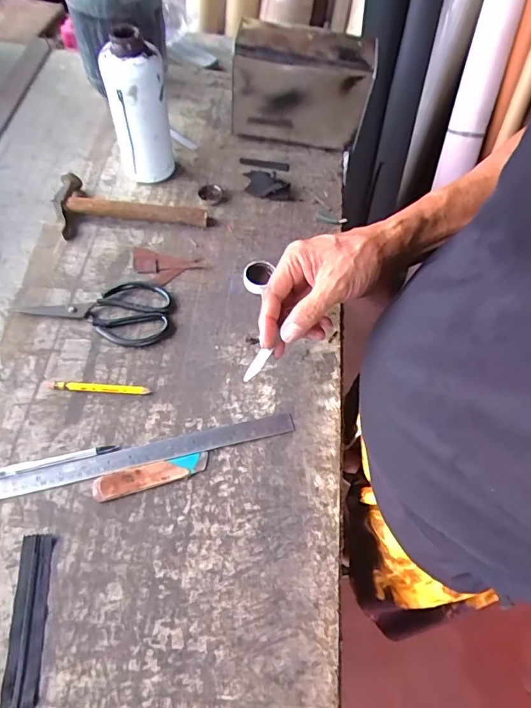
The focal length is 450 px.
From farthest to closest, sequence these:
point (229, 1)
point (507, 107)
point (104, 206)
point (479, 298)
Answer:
point (229, 1) → point (507, 107) → point (104, 206) → point (479, 298)

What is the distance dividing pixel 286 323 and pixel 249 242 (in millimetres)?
381

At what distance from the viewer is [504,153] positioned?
394 millimetres

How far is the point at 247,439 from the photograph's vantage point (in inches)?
21.95

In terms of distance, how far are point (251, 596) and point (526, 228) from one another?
0.427 m

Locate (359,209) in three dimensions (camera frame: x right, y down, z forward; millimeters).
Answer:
(324, -498, 1553)

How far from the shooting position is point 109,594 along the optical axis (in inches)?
18.44

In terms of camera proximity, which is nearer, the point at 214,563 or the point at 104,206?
the point at 214,563

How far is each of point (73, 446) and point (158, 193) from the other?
0.435 metres

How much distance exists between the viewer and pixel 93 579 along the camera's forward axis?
47.4 cm

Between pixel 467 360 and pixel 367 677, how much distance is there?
3.946ft

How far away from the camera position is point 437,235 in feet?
1.260

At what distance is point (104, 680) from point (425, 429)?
1.290 feet

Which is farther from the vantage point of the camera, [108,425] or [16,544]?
[108,425]

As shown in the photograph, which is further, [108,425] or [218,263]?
[218,263]

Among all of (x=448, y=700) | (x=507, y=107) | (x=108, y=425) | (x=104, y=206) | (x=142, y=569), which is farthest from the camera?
(x=507, y=107)

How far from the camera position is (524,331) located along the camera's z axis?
0.745 feet

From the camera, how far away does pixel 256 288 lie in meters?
0.655

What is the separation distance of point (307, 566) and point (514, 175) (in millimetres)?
419

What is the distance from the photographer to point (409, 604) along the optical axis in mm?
557

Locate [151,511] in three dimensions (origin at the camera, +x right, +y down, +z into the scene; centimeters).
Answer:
(-13.0, 17.9, 51.0)

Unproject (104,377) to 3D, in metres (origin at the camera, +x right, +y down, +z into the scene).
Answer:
(-0.211, 0.030, 0.589)

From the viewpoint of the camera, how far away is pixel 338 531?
20.29 inches
